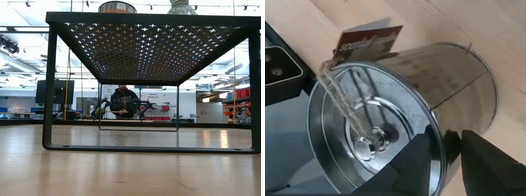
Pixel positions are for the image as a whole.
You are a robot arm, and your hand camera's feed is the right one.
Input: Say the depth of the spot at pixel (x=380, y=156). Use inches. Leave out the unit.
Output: 4
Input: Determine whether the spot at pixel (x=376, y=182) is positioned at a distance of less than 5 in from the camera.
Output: yes
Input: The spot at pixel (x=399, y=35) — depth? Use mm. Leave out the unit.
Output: 196
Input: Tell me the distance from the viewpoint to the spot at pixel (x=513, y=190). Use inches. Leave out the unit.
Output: 2
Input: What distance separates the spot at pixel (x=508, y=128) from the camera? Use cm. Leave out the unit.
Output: 17
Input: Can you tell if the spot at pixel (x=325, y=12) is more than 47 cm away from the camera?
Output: no
